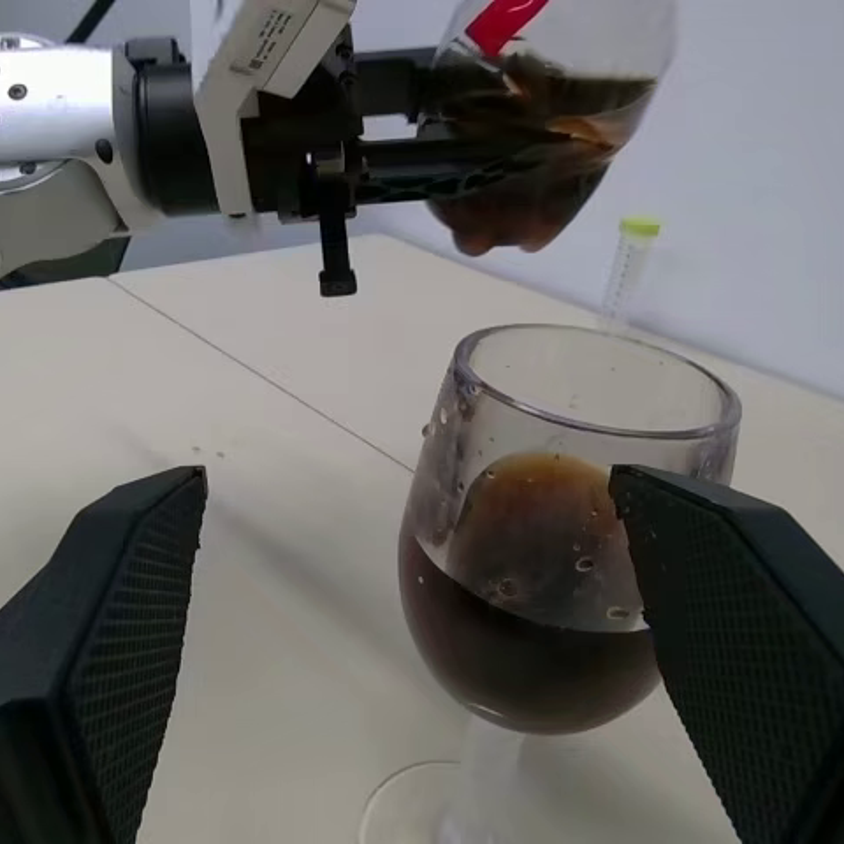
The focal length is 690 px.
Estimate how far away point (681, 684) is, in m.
0.08
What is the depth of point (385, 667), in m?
0.29
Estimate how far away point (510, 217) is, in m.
0.23
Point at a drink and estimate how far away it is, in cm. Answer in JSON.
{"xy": [517, 97], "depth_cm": 20.3}
